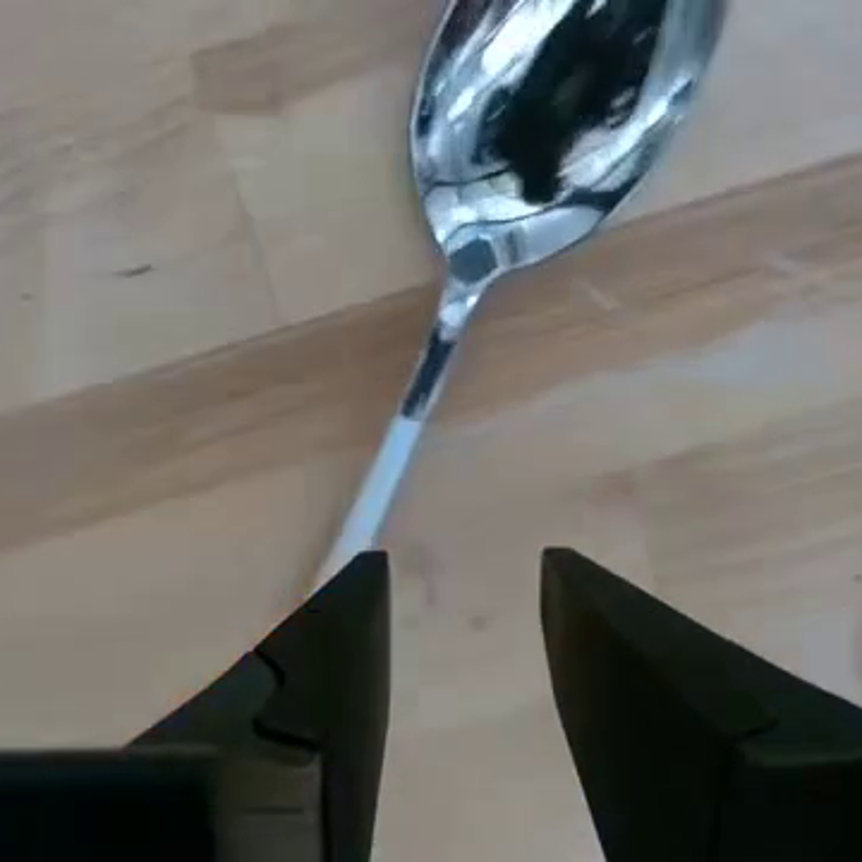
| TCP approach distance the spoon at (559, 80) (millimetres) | 45 |
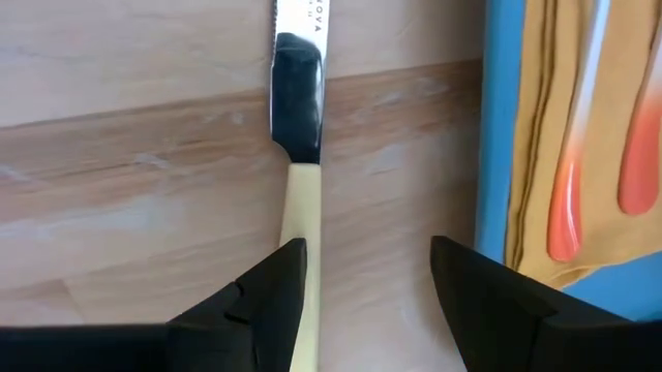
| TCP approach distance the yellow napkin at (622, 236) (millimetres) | 46 |
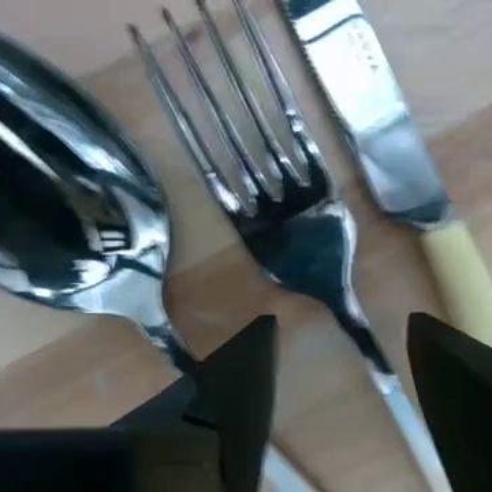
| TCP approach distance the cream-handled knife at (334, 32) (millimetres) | 12 |
